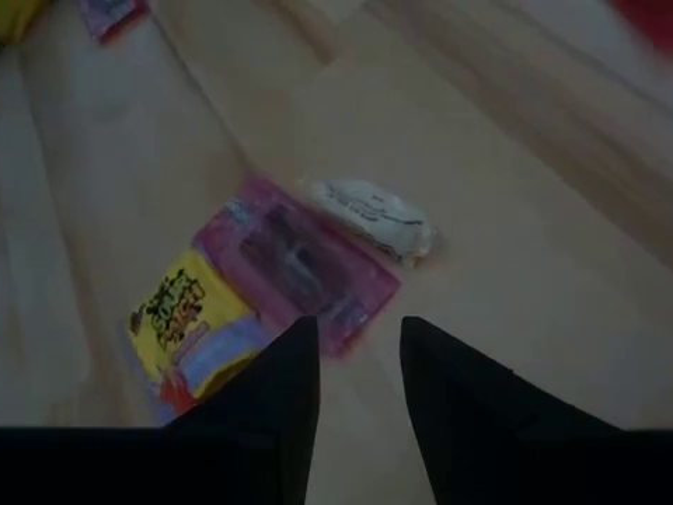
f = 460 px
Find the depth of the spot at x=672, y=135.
Its depth is about 19.4 cm.
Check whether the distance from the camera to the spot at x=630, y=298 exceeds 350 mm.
no
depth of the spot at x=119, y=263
Estimated at 27.7 cm.
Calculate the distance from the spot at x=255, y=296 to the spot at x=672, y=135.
roughly 19.7 cm
